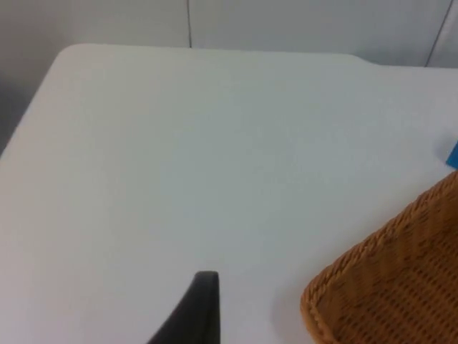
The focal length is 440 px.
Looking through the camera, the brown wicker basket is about 17.7 inches away.
